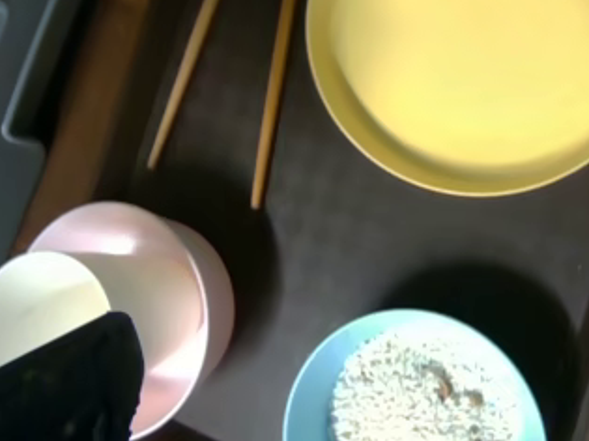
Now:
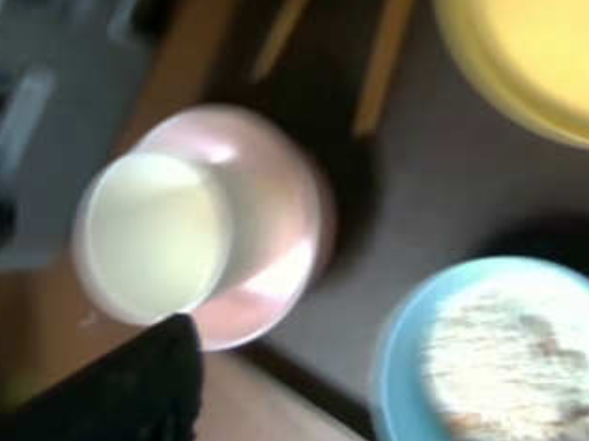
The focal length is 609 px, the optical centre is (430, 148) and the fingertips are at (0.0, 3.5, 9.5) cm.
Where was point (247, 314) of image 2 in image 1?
[155, 401]
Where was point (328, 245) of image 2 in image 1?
[229, 322]
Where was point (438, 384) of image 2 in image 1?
out of view
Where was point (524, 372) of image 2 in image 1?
[424, 420]
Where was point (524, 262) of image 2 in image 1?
[414, 313]
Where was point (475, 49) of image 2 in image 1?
[349, 117]
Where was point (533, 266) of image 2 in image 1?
[423, 316]
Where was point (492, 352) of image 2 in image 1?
[393, 404]
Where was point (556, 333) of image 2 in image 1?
[451, 377]
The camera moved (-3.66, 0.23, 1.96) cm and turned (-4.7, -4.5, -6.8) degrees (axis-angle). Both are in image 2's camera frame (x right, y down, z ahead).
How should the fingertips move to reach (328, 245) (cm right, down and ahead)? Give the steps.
Same point in image 1: (229, 322)
Lens distortion: small
With the camera's turn undone = (229, 322) rotated by (4.7, 4.5, 6.8) degrees = (268, 245)
Shift in x = 268 - 328 = -60 px
Pixels from centre = 268 - 430 = -162 px
Depth = (focal length * move right - pixels from centre * move ahead) / shift = (609 * (-3.66) - (-162) * 1.96) / (-60) = (-2228.94 - (-317.52)) / (-60) = -1911.42 / (-60) = 31.9 cm
Right of the camera = (x - centre x) * depth / focal length = (328 - 430) * 31.9 / 609 = -5.3 cm
Down from the camera = (y - centre y) * depth / focal length = (245 - 148) * 31.9 / 609 = 5.1 cm
From the fingertips = (right, down, depth) - fingertips = (-5.3, 5.1, 31.9) - (0.0, 3.5, 9.5) = (-5.3, 1.6, 22.4) cm
Between the fingers? no
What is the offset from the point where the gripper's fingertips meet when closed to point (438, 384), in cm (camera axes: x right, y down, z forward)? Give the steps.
Same point in image 1: out of view, so can't triangulate
Depth by eye ≈ 29.2 cm
Right of the camera = (x - centre x) * depth / focal length = (438 - 430) * 29.2 / 609 = 0.4 cm
Down from the camera = (y - centre y) * depth / focal length = (384 - 148) * 29.2 / 609 = 11.3 cm
From the fingertips = (right, down, depth) - fingertips = (0.4, 11.3, 29.2) - (0.0, 3.5, 9.5) = (0.4, 7.8, 19.7) cm
Between the fingers? no
